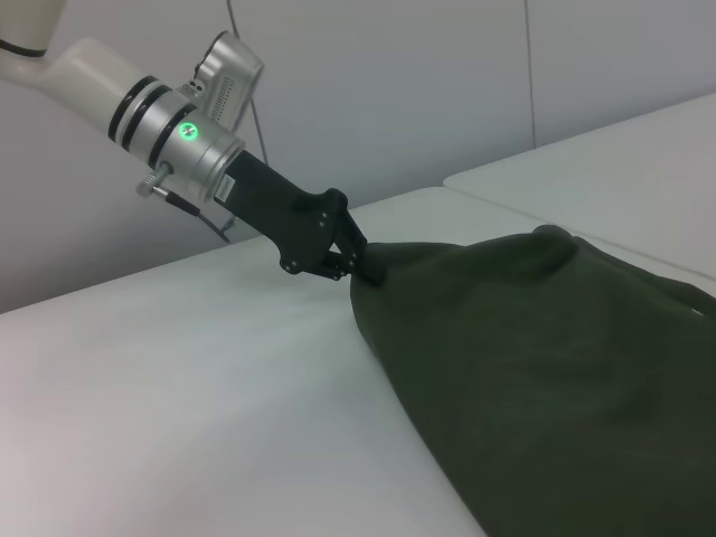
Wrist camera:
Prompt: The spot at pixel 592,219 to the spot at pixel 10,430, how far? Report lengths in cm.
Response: 54.4

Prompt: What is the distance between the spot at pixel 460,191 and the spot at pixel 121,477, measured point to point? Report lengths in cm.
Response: 54.8

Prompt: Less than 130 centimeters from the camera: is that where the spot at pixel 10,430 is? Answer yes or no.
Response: Yes.

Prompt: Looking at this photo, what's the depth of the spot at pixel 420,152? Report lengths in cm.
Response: 93.0

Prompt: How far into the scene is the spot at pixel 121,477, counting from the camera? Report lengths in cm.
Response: 42.7

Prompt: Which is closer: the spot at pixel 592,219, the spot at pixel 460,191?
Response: spot at pixel 592,219

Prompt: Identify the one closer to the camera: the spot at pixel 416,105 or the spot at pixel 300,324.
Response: spot at pixel 300,324

